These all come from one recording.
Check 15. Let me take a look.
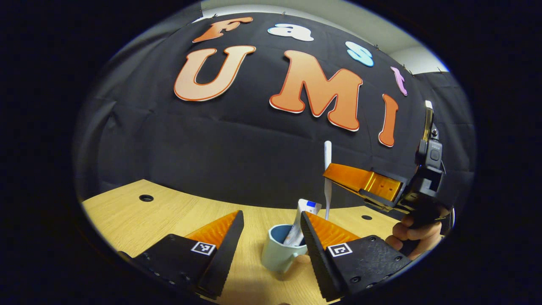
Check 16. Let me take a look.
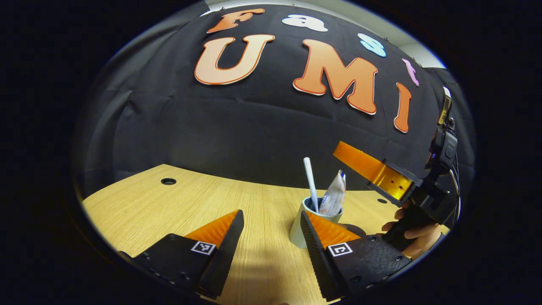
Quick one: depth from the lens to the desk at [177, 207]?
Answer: Looks like 26.3 cm.
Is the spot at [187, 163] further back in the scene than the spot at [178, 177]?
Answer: yes
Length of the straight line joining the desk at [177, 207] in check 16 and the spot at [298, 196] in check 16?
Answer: That's roughly 39.6 cm.
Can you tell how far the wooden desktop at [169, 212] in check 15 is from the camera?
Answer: Somewhere near 29.6 cm.
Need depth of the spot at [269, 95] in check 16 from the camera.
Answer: Approximately 43.9 cm.
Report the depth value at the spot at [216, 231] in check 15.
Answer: 9.1 cm, roughly.
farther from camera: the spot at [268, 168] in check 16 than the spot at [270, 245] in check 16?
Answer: yes
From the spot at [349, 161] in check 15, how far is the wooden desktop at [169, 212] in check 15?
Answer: ~71.6 cm
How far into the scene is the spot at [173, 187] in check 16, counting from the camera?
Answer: 34.9 cm, roughly.
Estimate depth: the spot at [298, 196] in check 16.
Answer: That's 46.5 cm.
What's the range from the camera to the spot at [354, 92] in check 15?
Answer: The spot at [354, 92] in check 15 sits about 47.1 cm away.
